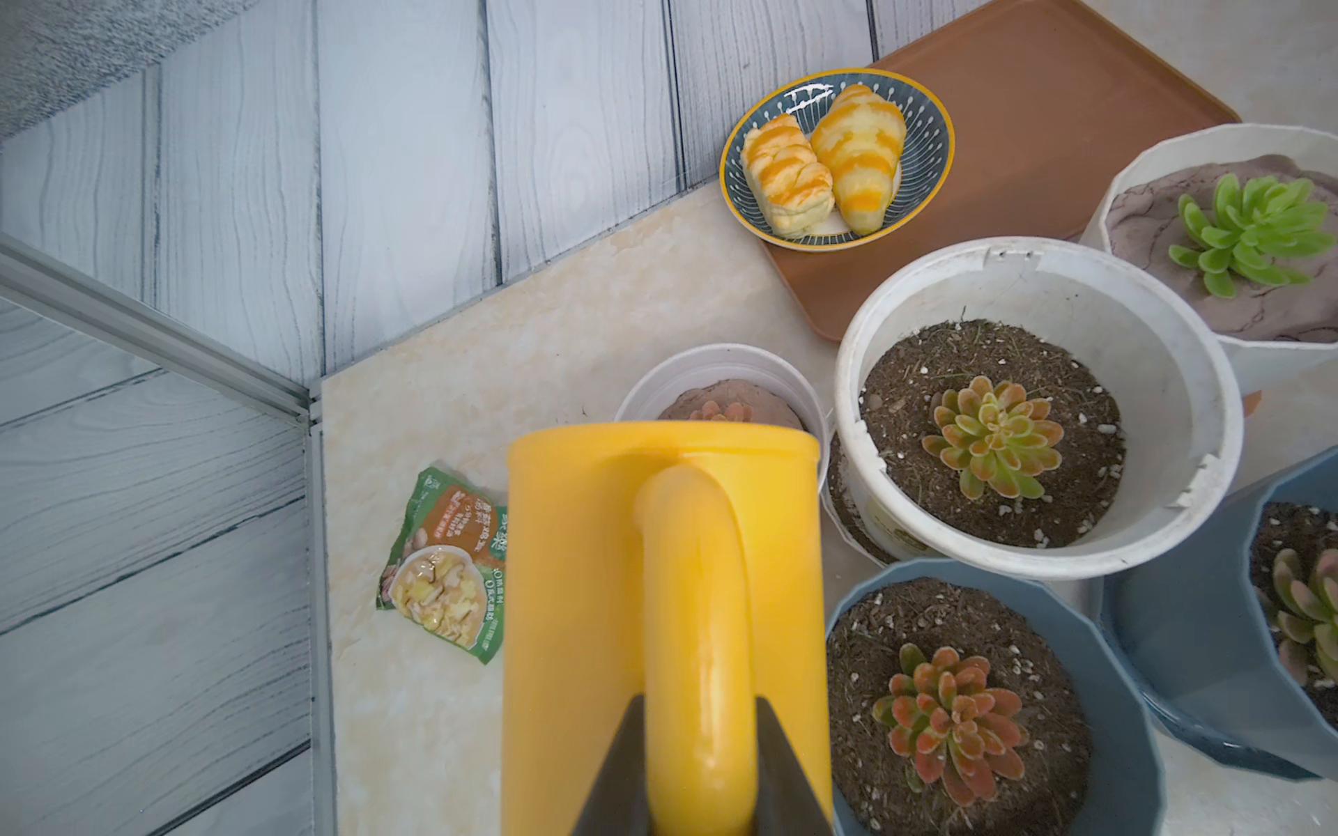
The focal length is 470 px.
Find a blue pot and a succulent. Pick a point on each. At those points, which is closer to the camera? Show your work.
Blue pot: at (1126, 796), depth ≈ 18.8 cm
Succulent: at (996, 442), depth ≈ 23.4 cm
Compare the depths: 18.8 < 23.4
Answer: blue pot
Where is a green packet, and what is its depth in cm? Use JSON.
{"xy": [443, 579], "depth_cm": 39.0}
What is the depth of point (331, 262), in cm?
43.5
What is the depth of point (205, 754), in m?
0.352
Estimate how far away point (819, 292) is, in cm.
41.7
